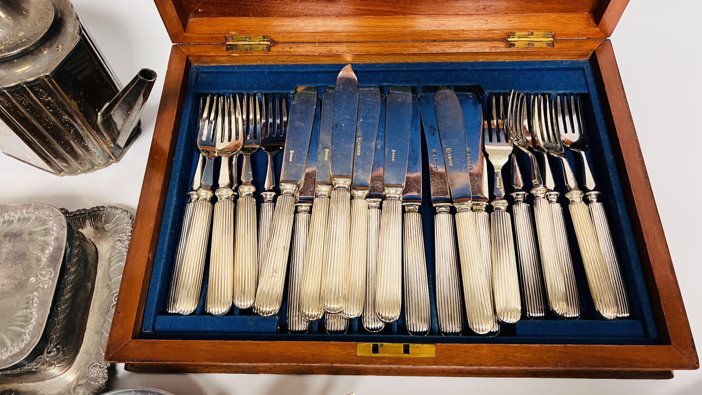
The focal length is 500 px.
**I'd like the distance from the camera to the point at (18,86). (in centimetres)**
~34.4 centimeters

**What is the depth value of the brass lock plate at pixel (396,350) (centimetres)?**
~34.4 centimeters

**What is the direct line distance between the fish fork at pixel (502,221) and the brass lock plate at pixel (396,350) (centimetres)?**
~13.0 centimeters

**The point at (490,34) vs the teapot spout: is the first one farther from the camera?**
yes

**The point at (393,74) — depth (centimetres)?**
~45.2 centimeters

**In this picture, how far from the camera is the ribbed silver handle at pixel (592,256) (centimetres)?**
~37.4 centimeters

